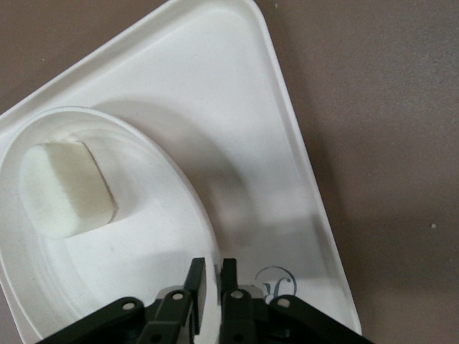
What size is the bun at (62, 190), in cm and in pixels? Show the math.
True size ≈ 6.0 cm
Opposite edges: (39, 144), (83, 232)
Apparent size = √((83 - 39)² + (232 - 144)²) = 98 px
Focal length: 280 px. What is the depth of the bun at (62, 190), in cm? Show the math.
Distance = focal length × true size / apparent size = 280 × 6.0 / 98 = 17.1 cm
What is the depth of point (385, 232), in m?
0.137
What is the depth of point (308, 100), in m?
0.140
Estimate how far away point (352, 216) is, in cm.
14.1
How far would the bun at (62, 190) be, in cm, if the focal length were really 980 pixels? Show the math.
Distance = focal length × true size / apparent size = 980 × 6.0 / 98 = 60.0 cm
